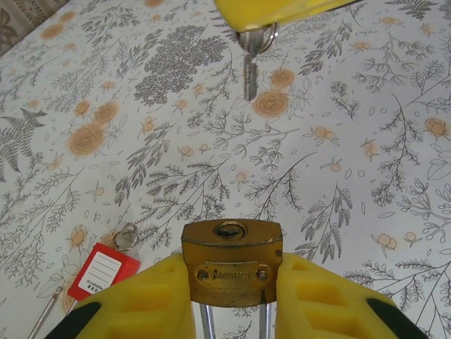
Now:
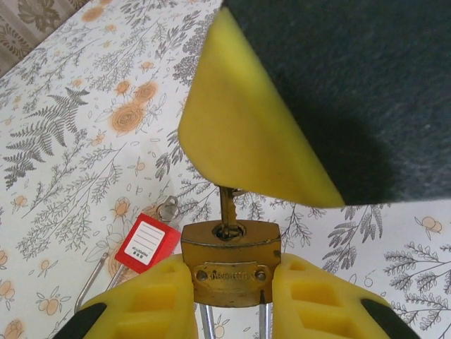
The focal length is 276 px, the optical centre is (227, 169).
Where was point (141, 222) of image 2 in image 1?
[97, 253]
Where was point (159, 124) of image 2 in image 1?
[119, 146]
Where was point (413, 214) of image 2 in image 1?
[369, 232]
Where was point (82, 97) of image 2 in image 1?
[39, 118]
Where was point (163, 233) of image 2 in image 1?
[119, 263]
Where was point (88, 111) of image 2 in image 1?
[45, 133]
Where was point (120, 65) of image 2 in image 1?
[79, 85]
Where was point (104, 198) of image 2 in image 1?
[60, 227]
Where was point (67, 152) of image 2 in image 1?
[20, 178]
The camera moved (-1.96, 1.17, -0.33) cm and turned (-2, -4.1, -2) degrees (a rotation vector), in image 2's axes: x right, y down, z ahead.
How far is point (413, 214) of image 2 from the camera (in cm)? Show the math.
Match in image 1: (369, 232)
Lens distortion: small
With the camera's turn undone = (369, 232) rotated by (2, 4.1, 2) degrees = (391, 230)
Disparity in x = 391 - 413 = -22 px
Pixels from centre = 391 - 227 = 164 px
Depth = (focal length * move right - pixels from centre * move ahead) / disparity = (276 * (-1.96) - 164 * (-0.33)) / (-22) = (-540.96 - (-54.12)) / (-22) = -486.84 / (-22) = 22.1 cm
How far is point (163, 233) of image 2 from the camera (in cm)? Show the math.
Match in image 1: (119, 263)
Lens distortion: small
With the camera's turn undone = (119, 263) rotated by (2, 4.1, 2) degrees = (139, 247)
Disparity in x = 139 - 163 = -24 px
Pixels from centre = 139 - 227 = -88 px
Depth = (focal length * move right - pixels from centre * move ahead) / disparity = (276 * (-1.96) - (-88) * (-0.33)) / (-24) = (-540.96 - 29.04) / (-24) = -570 / (-24) = 23.8 cm
